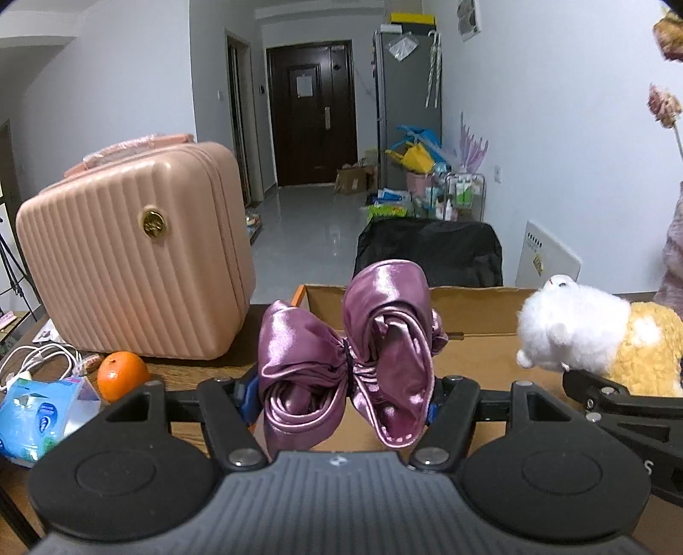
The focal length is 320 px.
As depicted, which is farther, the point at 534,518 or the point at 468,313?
the point at 468,313

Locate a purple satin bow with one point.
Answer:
[345,350]

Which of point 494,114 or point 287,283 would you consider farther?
point 287,283

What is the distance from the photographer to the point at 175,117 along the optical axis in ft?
6.57

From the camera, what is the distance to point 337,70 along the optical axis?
362.1 cm

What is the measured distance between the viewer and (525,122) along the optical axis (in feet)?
3.59

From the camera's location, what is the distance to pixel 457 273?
40.51 inches

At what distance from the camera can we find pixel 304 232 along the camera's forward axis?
2.88 meters

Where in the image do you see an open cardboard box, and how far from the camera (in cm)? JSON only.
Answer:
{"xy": [478, 299], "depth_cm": 33.6}

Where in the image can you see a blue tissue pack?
[39, 418]

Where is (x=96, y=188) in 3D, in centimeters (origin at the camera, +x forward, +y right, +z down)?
(22.6, -22.9, -9.1)

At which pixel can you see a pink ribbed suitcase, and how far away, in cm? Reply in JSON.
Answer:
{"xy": [136, 256], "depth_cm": 26.2}

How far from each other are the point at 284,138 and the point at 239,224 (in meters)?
4.32

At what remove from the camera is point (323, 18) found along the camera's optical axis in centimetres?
316.7

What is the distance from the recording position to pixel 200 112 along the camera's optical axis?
212.3cm

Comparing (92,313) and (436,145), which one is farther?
(436,145)

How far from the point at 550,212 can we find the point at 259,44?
13.692 ft

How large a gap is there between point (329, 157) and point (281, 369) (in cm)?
456.4

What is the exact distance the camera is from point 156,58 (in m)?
1.72

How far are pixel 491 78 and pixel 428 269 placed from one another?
121.9 cm

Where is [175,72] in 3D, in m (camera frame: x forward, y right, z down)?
(1.810, -1.266, -1.646)

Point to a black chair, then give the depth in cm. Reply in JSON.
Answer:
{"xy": [427, 251], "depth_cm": 105.0}
